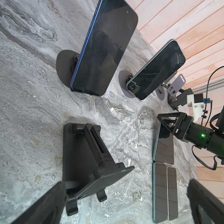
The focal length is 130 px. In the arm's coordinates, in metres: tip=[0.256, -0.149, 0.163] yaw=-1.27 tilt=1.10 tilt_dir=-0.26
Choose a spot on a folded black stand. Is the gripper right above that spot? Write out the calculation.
Folded black stand: pixel (82, 151)
Spot straight below the gripper: (55, 177)
Gap right in the picture: about 0.035 m
Gap up in the picture: about 0.038 m
Picture right, in the arm's axes = (cos(yaw), sin(yaw)) = (cos(-1.27), sin(-1.27)) = (0.296, -0.955)
Picture up, in the arm's axes = (-sin(yaw), cos(yaw)) = (0.955, 0.296)
Move = gap right * picture right + gap up * picture up = 0.035 * (0.296, -0.955) + 0.038 * (0.955, 0.296) = (0.047, -0.022) m
Target = tip + move = (0.256, -0.149) + (0.047, -0.022) = (0.303, -0.171) m
Length of the move = sqrt(0.047^2 + (-0.022)^2) = 0.052 m
Lined up (within 0.02 m)? 0.052 >= 0.02, so no
